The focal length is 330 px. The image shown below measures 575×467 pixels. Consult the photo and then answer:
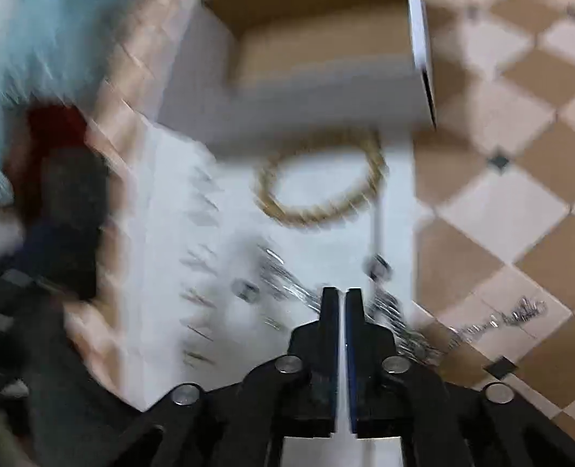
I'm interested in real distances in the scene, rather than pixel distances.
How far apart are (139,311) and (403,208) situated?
244mm

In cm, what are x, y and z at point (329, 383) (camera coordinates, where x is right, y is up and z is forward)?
(1.0, -3.8, 7.8)

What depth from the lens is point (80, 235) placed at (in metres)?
0.128

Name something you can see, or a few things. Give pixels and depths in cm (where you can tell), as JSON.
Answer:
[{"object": "silver chain", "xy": [494, 322]}, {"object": "silver ornament", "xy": [284, 278], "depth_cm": 21.6}]

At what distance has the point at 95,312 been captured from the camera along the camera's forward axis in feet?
1.044

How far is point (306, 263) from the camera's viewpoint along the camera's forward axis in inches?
8.25

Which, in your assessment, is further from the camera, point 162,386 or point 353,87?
point 162,386

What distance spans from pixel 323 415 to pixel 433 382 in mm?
27

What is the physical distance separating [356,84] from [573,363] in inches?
7.78

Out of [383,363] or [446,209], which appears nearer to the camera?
[383,363]

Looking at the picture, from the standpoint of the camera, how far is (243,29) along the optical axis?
10.33 inches

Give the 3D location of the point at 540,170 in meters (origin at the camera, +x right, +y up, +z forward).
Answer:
(0.144, 0.035, 0.147)

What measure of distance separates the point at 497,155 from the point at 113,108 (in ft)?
1.336

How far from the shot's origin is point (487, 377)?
15.1cm

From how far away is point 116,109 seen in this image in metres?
0.347

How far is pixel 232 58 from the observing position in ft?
0.863

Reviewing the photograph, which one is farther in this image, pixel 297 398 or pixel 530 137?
pixel 530 137

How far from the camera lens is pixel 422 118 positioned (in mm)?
173
